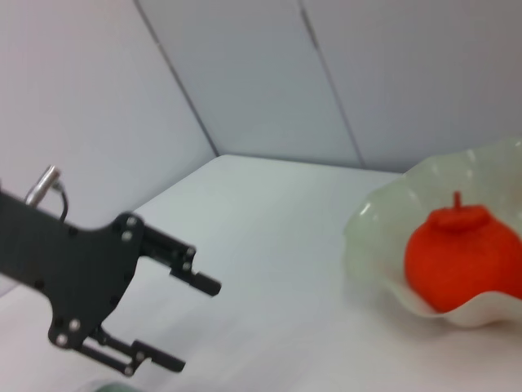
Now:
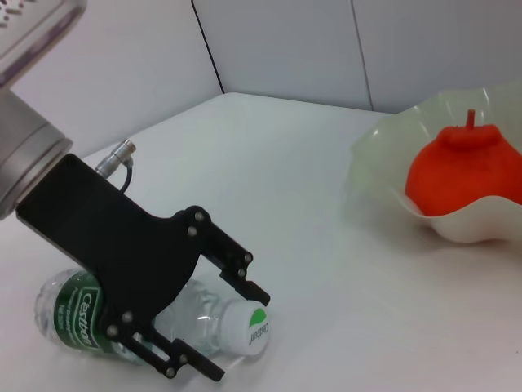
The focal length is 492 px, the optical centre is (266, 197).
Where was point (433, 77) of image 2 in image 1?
[418, 135]
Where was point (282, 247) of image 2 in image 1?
[287, 338]
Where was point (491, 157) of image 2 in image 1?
[483, 238]
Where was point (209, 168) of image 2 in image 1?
[208, 245]
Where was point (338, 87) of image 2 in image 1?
[327, 147]
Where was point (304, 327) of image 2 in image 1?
out of view
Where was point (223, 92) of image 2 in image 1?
[217, 155]
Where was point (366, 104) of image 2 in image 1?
[356, 162]
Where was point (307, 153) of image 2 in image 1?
[304, 223]
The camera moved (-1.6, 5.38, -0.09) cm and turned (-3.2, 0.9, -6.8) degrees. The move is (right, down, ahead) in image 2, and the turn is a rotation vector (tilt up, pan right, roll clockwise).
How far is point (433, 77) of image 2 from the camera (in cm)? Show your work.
Match in image 1: (418, 135)
Lens distortion: small
With the camera's turn undone = (418, 135) rotated by (3.2, -0.9, 6.8) degrees = (419, 125)
Disparity in y = 125 - 77 = 48 px
Pixels from centre = 125 - 197 = -72 px
Depth = (focal length * move down - pixels from centre * move ahead) / disparity = (492 * 5.38 - (-72) * (-0.09)) / 48 = (2646.96 - 6.48) / 48 = 2640.48 / 48 = 55.0 cm
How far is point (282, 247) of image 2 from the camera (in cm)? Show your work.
Match in image 1: (287, 338)
Lens distortion: small
With the camera's turn undone = (287, 338) rotated by (3.2, -0.9, 6.8) degrees = (264, 310)
Disparity in y = 310 - 247 = 63 px
Pixels from centre = 310 - 197 = 113 px
Depth = (focal length * move down - pixels from centre * move ahead) / disparity = (492 * 5.38 - 113 * (-0.09)) / 63 = (2646.96 - (-10.17)) / 63 = 2657.13 / 63 = 42.2 cm
